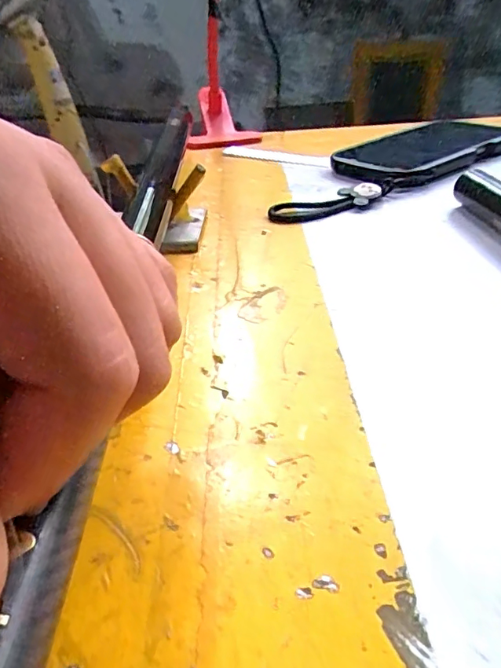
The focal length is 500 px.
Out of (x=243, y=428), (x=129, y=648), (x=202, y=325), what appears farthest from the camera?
(x=202, y=325)

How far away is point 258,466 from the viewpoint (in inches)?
5.98

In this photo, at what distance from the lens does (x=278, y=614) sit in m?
0.115

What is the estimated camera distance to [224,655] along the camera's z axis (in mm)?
109

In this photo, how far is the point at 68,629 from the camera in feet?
0.375

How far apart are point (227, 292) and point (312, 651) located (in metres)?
0.163

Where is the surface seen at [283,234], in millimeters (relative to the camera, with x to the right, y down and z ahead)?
(19, -59, 297)

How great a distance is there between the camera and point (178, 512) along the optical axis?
140mm

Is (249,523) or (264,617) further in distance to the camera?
(249,523)

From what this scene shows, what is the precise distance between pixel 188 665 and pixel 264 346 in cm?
11.8

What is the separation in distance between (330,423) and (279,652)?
0.236ft

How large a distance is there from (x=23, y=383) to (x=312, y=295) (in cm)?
16.5

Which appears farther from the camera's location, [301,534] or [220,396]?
[220,396]

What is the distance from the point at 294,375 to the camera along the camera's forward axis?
186 millimetres

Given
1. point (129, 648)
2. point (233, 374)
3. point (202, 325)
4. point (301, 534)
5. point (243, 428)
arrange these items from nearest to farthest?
point (129, 648) → point (301, 534) → point (243, 428) → point (233, 374) → point (202, 325)

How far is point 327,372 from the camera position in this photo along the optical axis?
186mm

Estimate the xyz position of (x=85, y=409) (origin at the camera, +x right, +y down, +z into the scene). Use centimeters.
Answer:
(-2.8, 1.3, 8.5)

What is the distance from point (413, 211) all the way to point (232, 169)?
16.8cm

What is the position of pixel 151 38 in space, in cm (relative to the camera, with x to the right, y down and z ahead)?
(-28.0, -84.1, 141.5)

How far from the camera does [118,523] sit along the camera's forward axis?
13.8 cm

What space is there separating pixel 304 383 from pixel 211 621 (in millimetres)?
88

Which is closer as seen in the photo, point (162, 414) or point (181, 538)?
point (181, 538)

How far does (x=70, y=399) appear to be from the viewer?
8.3cm
